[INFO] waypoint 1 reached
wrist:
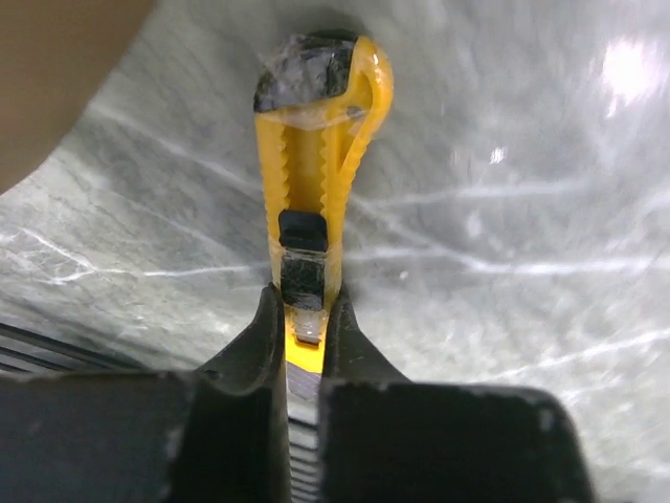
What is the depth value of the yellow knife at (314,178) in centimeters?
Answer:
~10.8 cm
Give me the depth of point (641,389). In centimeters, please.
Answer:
~16.0 cm
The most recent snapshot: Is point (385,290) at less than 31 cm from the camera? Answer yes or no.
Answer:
yes
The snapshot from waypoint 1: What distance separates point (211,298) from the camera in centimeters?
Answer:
~16.3 cm
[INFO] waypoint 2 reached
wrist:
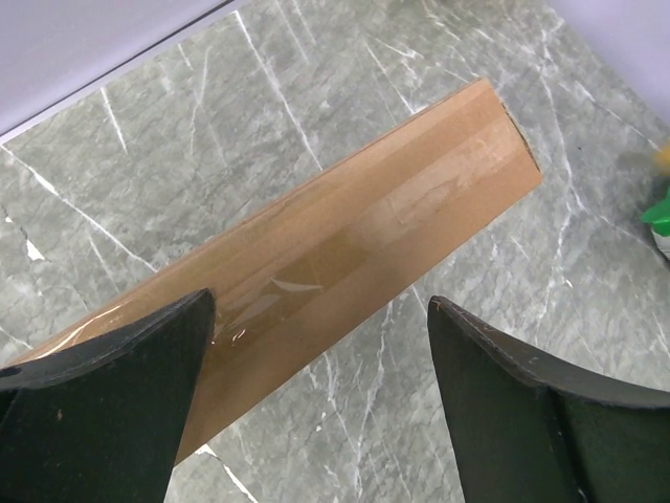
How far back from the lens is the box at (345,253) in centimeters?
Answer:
~16.4 cm
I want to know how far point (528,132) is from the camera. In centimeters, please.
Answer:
~44.1 cm
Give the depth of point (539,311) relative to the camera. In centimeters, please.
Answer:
~39.0 cm
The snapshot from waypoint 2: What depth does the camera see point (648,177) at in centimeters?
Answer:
~46.0 cm
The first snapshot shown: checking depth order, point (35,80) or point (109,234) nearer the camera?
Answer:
point (35,80)
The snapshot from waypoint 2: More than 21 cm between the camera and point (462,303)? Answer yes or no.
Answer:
yes
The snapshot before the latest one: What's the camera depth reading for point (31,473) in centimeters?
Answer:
~3.0 cm
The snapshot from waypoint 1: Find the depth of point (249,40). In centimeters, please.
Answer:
~9.9 cm
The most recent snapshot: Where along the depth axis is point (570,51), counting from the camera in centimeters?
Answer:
~48.4 cm
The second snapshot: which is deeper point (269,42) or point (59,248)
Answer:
point (269,42)
